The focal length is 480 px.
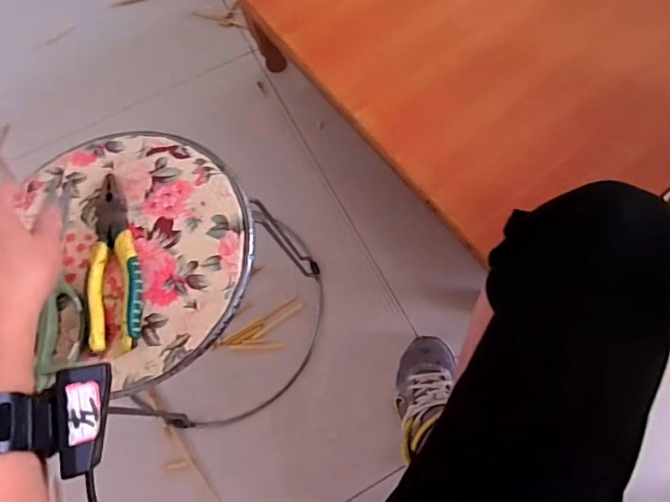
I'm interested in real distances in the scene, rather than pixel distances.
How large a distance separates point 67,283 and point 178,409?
0.354m

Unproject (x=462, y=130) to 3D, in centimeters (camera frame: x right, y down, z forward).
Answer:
(16.5, -15.6, 59.5)

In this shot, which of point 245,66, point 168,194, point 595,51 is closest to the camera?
point 168,194

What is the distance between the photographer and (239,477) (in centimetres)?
76.4

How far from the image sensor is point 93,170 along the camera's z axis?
56.0 cm

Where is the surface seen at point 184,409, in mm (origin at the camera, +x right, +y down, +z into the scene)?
(-232, 244, 805)

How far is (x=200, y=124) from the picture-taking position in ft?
3.129

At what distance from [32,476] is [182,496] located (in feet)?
1.553

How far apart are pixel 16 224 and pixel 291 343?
47.8 cm

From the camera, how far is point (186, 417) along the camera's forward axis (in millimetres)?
759

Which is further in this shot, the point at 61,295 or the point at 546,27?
the point at 546,27

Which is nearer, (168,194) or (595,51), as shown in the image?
(168,194)

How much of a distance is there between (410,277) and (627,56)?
0.545m

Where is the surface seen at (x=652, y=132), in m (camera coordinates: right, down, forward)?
(0.404, -0.152, 0.569)

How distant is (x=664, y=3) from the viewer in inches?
24.90

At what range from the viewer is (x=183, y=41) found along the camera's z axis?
0.993m

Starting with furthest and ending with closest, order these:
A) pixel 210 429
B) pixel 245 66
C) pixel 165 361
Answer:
pixel 245 66 > pixel 210 429 > pixel 165 361

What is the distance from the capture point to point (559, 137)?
0.588 m

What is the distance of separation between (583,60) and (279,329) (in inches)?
23.82

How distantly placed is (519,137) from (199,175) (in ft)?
1.290

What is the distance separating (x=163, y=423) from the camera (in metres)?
0.777

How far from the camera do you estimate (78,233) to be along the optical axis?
0.542 m

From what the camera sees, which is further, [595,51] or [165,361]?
[595,51]
